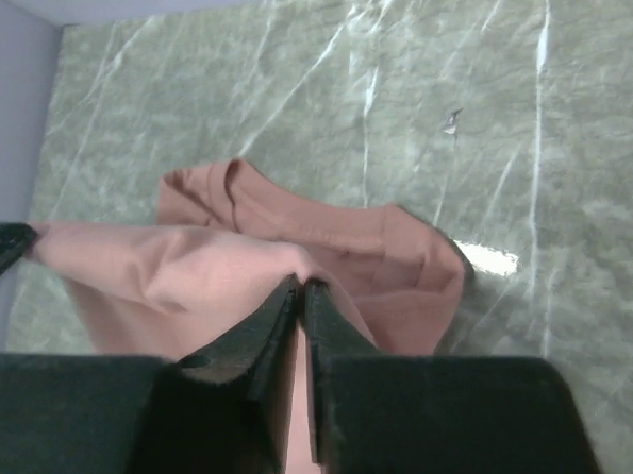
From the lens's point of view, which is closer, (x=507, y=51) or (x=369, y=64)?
(x=507, y=51)

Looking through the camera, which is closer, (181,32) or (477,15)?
(477,15)

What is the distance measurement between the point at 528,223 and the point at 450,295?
55mm

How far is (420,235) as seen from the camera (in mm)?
240

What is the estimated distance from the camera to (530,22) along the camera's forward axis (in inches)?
8.73

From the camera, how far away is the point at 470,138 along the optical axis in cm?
23.5

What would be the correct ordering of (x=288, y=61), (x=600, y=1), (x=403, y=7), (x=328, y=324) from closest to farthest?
(x=328, y=324) → (x=600, y=1) → (x=403, y=7) → (x=288, y=61)

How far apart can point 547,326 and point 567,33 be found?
0.493 ft

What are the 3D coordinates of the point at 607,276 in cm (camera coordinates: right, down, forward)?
(13.8, 1.9, 19.6)

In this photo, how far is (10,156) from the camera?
0.535 meters

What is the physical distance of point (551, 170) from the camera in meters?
0.212

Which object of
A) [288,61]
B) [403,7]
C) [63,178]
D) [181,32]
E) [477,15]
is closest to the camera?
[477,15]

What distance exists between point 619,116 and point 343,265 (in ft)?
0.543

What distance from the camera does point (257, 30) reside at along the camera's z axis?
1.082ft

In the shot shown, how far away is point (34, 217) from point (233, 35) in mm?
354

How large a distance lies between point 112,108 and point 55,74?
14.8 centimetres

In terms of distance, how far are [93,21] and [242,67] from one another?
10.38 inches

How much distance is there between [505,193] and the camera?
0.730 feet

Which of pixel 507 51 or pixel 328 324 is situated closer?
pixel 328 324

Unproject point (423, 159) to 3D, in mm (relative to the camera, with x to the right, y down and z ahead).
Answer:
(64, -46, 249)

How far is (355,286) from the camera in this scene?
26.0 centimetres

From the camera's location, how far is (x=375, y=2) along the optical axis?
0.899 ft

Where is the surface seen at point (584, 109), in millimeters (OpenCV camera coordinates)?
(133, -63, 205)
